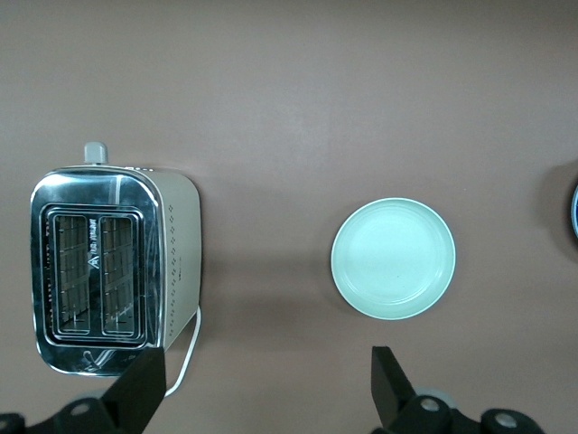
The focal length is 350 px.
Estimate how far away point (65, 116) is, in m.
0.558
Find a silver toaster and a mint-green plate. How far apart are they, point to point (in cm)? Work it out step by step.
Silver toaster: at (115, 231), depth ≈ 41.5 cm
Mint-green plate: at (394, 249), depth ≈ 57.4 cm
Gap in the image plane ≈ 38.0 cm
Depth gap = 57.4 - 41.5 = 15.9 cm
Straight-line distance = √(gap in the image plane² + depth gap²) = √(38.0² + 15.9²) = 41.2 cm
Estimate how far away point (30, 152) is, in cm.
56.4
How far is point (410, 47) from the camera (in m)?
0.544
